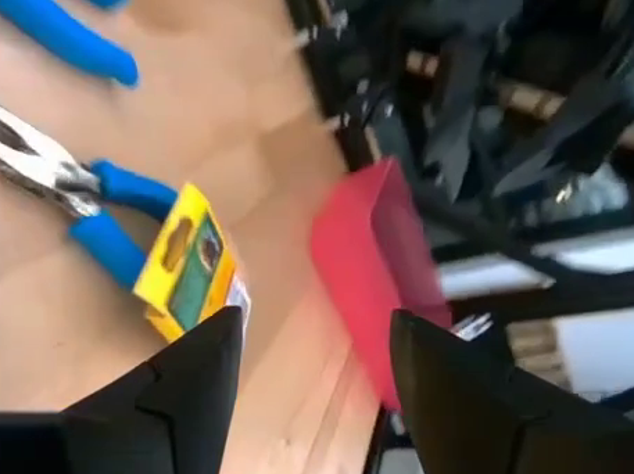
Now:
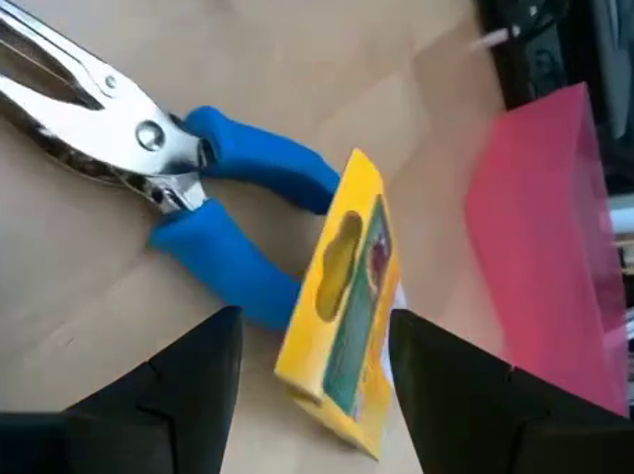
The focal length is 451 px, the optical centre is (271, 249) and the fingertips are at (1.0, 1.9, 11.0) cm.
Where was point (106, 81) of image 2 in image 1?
[44, 143]
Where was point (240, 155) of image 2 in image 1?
[123, 188]
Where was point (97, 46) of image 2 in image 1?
[40, 123]
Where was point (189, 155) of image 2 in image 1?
[91, 186]
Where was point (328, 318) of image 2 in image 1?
[168, 270]
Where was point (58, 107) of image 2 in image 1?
[18, 156]
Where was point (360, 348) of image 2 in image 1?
[198, 300]
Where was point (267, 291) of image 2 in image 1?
[137, 265]
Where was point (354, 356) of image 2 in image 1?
[193, 302]
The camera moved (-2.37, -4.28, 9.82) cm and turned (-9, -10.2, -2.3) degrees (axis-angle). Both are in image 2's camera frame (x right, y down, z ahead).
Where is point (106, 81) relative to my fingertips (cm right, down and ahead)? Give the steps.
Same point in image 1: (44, 143)
Lens distortion: small
With the camera's turn undone = (44, 143) rotated by (9, 10.2, 2.3) degrees = (134, 68)
Disparity in x = 134 - 106 = 28 px
Pixels from centre = 134 - 271 = -137 px
Depth = (focal length · move right - pixels from centre · move ahead) / disparity = (451 · (-2.37) - (-137) · 9.82) / 28 = (-1068.87 - (-1345.34)) / 28 = 276.47 / 28 = 9.9 cm
Right of the camera = (x - centre x) · depth / focal length = (106 - 271) · 9.9 / 451 = -3.6 cm
Down from the camera = (y - centre y) · depth / focal length = (81 - 249) · 9.9 / 451 = -3.7 cm
Offset = (right, down, depth) - fingertips = (-3.6, -3.7, 9.9) - (1.0, 1.9, 11.0) = (-4.6, -5.6, -1.1) cm
Between the fingers? no
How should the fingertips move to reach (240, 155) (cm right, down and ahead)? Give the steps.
Same point in image 1: (123, 188)
Lens distortion: small
With the camera's turn undone = (123, 188) rotated by (9, 10.2, 2.3) degrees = (208, 113)
Disparity in y = 113 - 155 = -42 px
Pixels from centre = 113 - 249 = -136 px
Depth = (focal length · move down - pixels from centre · move ahead) / disparity = (451 · (-4.28) - (-136) · 9.82) / (-42) = (-1930.28 - (-1335.52)) / (-42) = -594.76 / (-42) = 14.2 cm
Right of the camera = (x - centre x) · depth / focal length = (240 - 271) · 14.2 / 451 = -1.0 cm
Down from the camera = (y - centre y) · depth / focal length = (155 - 249) · 14.2 / 451 = -3.0 cm
Offset = (right, down, depth) - fingertips = (-1.0, -3.0, 14.2) - (1.0, 1.9, 11.0) = (-2.0, -4.9, 3.2) cm
Between the fingers? no
